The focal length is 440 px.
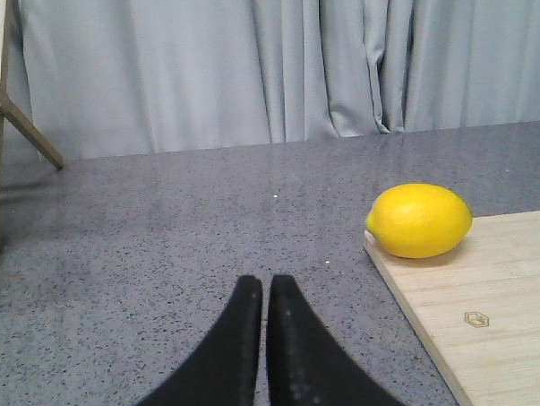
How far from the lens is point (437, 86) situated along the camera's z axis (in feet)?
2.474

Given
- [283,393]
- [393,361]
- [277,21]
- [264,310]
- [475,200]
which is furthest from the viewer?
[277,21]

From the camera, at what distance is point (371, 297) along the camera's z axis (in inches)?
15.24

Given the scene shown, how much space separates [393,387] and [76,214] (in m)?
0.422

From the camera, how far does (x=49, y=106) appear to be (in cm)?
68.3

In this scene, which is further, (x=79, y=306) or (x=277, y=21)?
(x=277, y=21)

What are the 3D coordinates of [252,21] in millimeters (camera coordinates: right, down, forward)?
(-28, -280, 673)

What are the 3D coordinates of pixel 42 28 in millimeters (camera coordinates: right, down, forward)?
(-327, -251, 626)

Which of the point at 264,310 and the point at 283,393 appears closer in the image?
the point at 283,393

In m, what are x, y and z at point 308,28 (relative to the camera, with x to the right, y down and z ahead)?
(0.058, -0.264, 0.658)

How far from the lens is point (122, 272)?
439 mm

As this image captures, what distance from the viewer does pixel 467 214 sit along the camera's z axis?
382 mm

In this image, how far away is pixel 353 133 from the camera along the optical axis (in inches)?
30.33

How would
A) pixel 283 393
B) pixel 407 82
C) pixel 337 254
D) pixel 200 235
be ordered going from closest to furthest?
pixel 283 393
pixel 337 254
pixel 200 235
pixel 407 82

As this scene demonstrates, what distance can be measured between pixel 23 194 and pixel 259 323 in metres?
0.625

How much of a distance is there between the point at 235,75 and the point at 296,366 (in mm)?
662

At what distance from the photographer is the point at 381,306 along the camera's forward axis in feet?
1.238

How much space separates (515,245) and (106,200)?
0.477 metres

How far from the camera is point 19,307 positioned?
39.8 centimetres

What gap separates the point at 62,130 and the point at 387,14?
541 mm

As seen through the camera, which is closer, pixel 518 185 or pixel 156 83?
pixel 518 185

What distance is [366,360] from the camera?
1.071ft

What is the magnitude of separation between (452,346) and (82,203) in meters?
0.468
